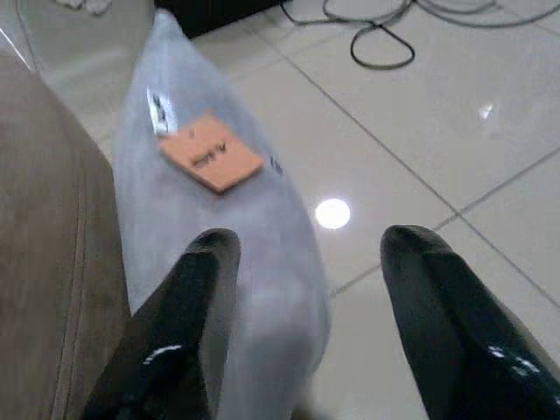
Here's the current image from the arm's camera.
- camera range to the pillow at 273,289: 157 millimetres
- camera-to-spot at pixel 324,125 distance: 709 millimetres
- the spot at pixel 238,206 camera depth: 174 millimetres
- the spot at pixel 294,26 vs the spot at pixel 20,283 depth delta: 700 millimetres
